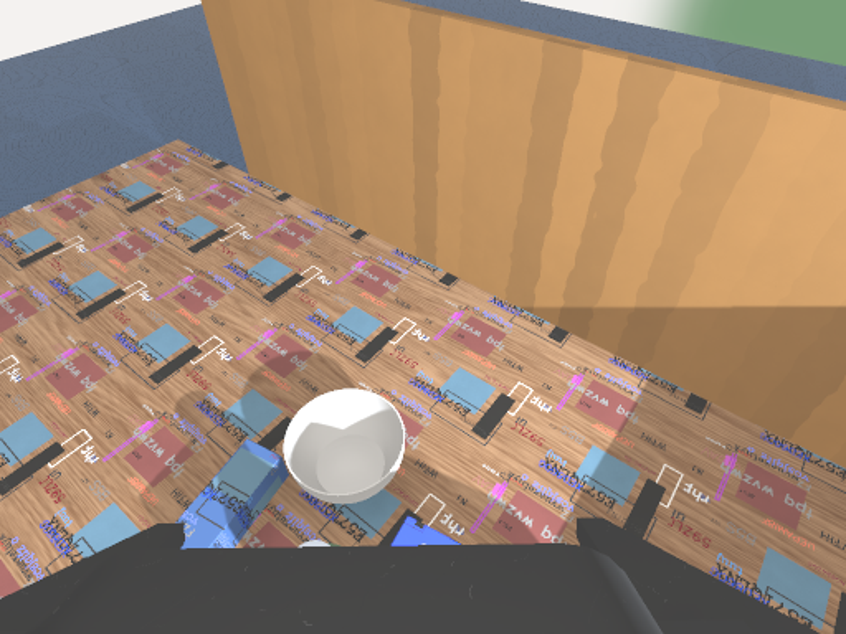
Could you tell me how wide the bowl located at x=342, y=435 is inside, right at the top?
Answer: 10 cm
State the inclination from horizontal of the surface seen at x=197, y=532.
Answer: 0 degrees
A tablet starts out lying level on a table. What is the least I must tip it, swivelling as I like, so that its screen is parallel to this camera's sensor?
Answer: 44 degrees
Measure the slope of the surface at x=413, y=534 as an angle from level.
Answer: 0 degrees
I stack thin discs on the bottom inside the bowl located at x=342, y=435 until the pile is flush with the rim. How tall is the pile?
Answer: 5 cm
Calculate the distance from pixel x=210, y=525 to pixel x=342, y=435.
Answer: 14 cm
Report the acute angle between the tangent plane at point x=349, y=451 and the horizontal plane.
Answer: 0 degrees
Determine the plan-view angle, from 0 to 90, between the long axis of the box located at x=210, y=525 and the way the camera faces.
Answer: 28 degrees
